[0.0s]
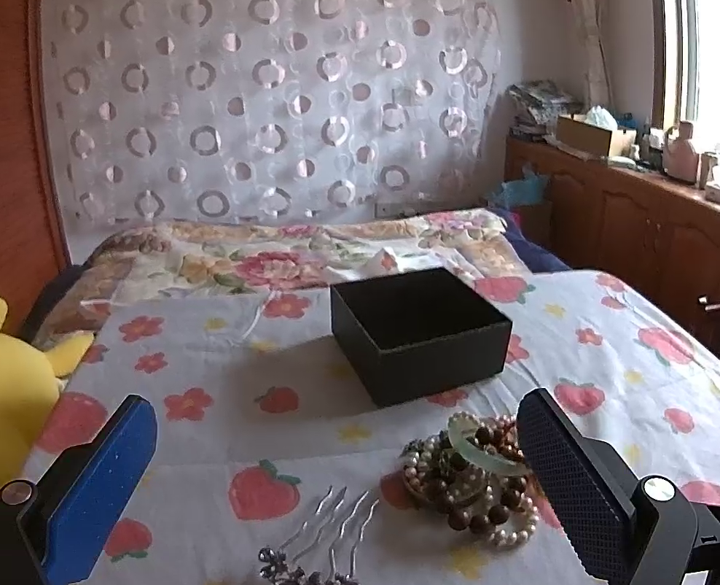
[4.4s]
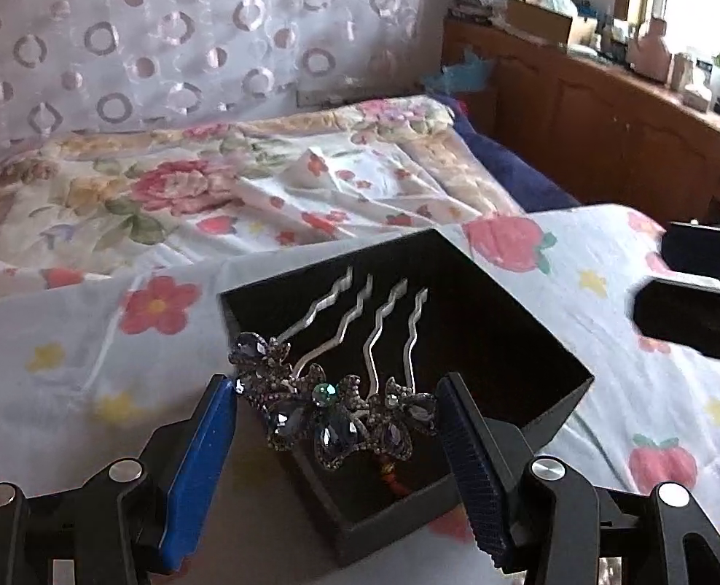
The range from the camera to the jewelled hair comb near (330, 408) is 0.13 m.
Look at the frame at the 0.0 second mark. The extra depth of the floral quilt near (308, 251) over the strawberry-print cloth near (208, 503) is 1.11 m.
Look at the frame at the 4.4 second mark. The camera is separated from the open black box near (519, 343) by 0.21 m.
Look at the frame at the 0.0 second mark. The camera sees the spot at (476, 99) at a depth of 2.15 m.
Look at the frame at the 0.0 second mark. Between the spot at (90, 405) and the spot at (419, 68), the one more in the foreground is the spot at (90, 405).
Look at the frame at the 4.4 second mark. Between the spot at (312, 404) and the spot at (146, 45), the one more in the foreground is the spot at (312, 404).
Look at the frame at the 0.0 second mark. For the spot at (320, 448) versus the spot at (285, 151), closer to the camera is the spot at (320, 448).
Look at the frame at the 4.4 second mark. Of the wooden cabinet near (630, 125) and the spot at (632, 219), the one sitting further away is the wooden cabinet near (630, 125).
